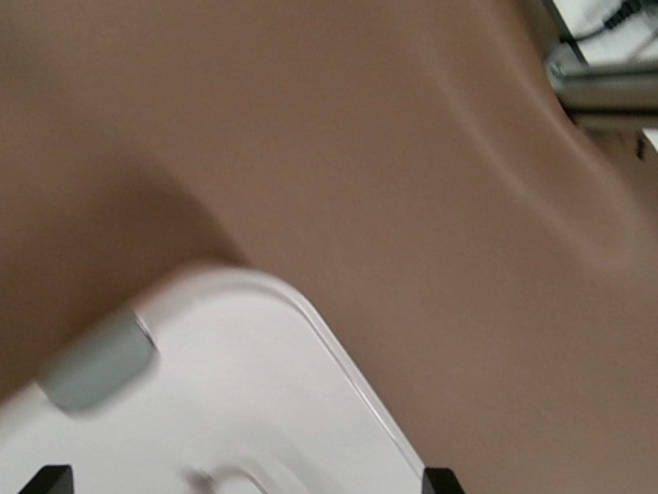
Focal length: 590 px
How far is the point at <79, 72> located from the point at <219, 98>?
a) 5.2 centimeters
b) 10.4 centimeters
b) 10.4 centimeters
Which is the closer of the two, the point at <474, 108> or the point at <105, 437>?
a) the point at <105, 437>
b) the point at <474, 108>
a) the point at <105, 437>
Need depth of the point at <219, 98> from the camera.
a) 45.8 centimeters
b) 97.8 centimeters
a) 45.8 centimeters
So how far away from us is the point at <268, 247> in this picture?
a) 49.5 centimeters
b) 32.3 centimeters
a) 49.5 centimeters
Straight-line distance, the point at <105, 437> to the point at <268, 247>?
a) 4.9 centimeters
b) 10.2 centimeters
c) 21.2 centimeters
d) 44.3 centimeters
c) 21.2 centimeters
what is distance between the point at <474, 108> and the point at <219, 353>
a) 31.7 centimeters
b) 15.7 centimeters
a) 31.7 centimeters
